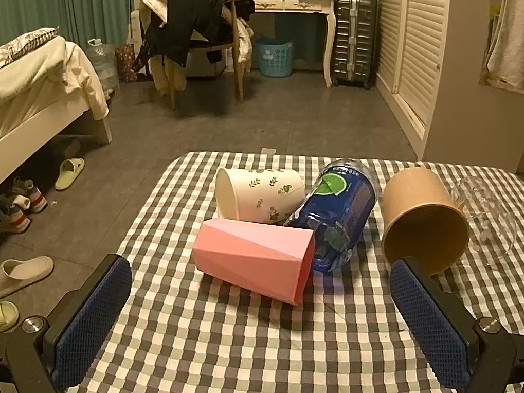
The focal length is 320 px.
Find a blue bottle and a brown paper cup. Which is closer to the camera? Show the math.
Blue bottle: at (338, 204), depth ≈ 27.7 cm
Brown paper cup: at (424, 223), depth ≈ 30.9 cm
Comparison: 27.7 < 30.9
Closer to the camera: blue bottle
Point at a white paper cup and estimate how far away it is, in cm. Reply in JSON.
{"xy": [250, 195], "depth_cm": 30.2}
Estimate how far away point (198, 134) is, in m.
1.696
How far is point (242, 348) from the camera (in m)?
0.221
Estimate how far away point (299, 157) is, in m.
0.469
